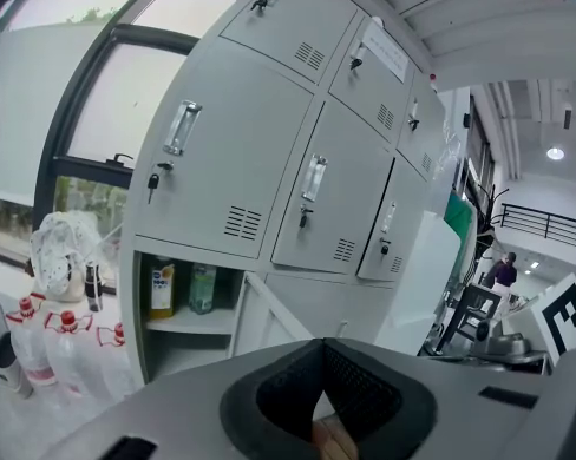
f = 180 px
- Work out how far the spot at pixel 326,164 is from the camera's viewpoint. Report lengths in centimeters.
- 42.4 centimeters
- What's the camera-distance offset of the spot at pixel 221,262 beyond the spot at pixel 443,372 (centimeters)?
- 33.8 centimeters
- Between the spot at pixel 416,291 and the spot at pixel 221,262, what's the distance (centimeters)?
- 81.8 centimeters
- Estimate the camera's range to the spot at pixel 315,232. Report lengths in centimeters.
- 44.6 centimeters
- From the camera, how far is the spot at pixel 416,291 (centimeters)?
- 66.2 centimeters
